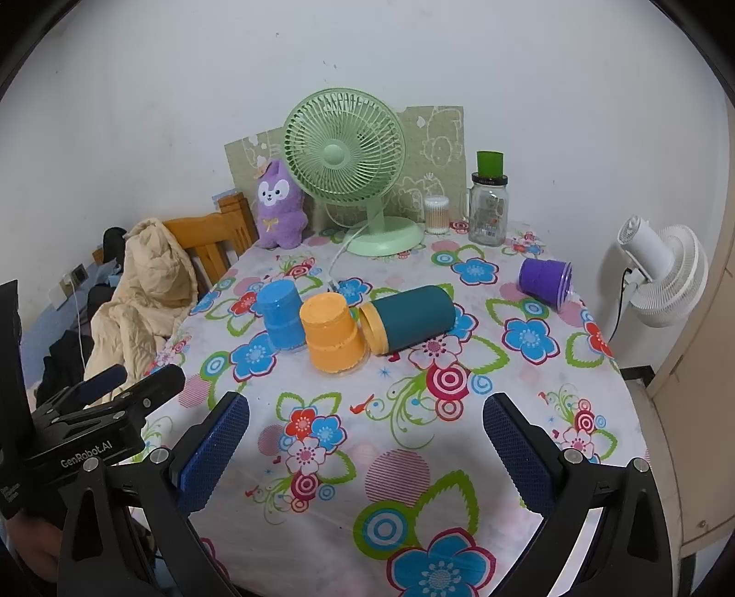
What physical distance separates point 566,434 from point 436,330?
198mm

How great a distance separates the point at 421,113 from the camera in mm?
496

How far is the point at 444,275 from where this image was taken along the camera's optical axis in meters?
0.46

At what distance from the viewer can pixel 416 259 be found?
1.698 feet

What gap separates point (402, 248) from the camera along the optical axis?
1.796 feet

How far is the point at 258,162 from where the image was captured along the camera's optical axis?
62.1 cm

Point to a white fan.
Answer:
(662, 271)

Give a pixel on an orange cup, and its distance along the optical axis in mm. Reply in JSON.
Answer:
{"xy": [333, 334], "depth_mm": 296}

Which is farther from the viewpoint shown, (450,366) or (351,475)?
(450,366)

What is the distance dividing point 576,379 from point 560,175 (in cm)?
53.2

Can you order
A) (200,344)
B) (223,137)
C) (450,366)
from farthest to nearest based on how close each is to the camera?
(223,137)
(200,344)
(450,366)

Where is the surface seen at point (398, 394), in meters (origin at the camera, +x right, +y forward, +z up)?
(0.035, 0.296, -0.087)

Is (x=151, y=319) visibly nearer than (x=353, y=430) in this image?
No

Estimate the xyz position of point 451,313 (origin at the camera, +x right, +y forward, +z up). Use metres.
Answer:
(0.105, 0.334, 0.000)

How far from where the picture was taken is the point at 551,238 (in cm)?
61.4

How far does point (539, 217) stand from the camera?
1.932 ft

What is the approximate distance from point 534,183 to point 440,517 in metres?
0.69

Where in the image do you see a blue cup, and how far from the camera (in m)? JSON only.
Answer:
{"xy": [283, 316], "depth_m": 0.340}

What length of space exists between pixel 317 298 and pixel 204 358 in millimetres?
225

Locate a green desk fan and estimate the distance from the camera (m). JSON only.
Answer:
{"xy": [349, 170], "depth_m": 0.414}

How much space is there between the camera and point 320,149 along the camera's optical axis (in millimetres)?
395

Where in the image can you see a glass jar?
(489, 209)

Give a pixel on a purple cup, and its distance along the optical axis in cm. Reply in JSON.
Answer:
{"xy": [547, 281], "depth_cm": 33.9}
